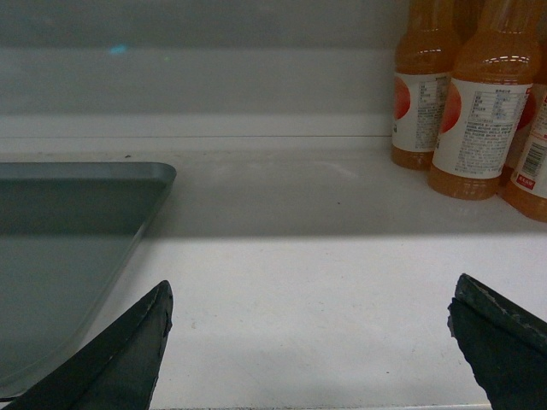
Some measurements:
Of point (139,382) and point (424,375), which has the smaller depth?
Point (139,382).
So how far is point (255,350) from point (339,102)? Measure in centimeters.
35.0 cm.
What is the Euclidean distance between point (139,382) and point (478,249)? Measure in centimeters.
26.7 cm.
